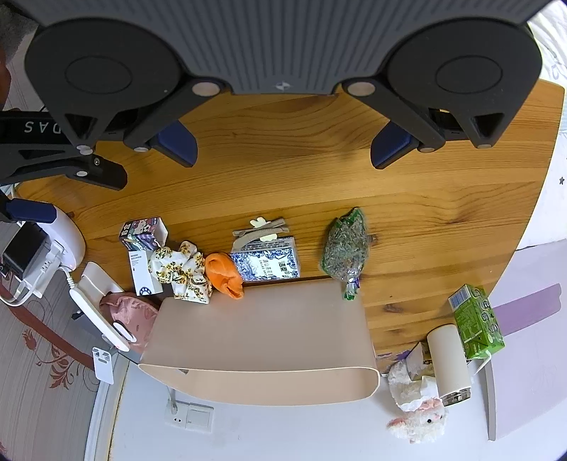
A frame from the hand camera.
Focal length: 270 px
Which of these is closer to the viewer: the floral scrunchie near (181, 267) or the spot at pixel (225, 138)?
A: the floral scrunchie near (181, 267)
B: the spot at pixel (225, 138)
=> B
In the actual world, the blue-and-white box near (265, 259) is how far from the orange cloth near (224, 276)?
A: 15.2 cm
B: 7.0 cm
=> B
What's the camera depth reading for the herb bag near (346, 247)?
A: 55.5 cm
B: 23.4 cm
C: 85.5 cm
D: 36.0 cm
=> B
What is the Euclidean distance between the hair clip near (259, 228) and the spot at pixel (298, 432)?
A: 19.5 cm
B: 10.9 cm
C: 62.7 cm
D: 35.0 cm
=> C
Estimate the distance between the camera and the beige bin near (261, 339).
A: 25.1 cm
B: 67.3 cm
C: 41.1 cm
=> A
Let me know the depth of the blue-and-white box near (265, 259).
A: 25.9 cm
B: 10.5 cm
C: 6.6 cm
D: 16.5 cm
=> A
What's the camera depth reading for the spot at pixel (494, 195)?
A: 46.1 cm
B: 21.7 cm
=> B
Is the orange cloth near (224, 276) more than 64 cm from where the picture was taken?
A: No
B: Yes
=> A
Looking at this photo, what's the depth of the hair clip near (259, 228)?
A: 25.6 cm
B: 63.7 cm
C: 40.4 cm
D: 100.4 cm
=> A
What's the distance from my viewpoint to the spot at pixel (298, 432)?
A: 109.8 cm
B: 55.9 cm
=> B
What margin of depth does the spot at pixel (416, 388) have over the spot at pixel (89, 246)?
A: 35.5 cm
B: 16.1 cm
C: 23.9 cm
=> B
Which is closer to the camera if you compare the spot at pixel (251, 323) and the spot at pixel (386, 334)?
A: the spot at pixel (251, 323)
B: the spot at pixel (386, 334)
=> A
